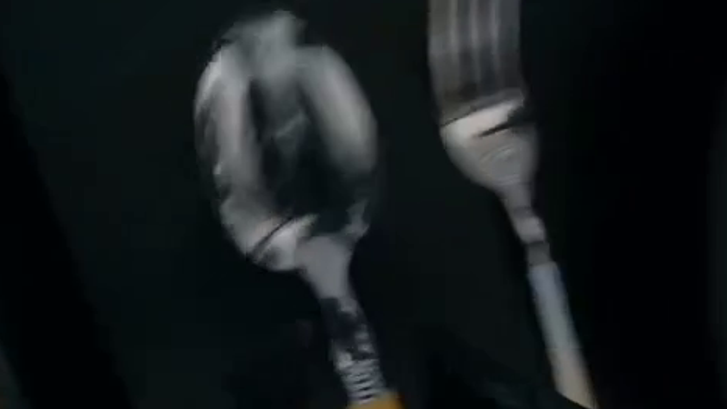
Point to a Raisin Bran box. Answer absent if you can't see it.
absent
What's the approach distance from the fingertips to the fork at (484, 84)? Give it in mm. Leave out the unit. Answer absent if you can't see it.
45
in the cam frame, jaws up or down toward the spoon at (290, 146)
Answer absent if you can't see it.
up
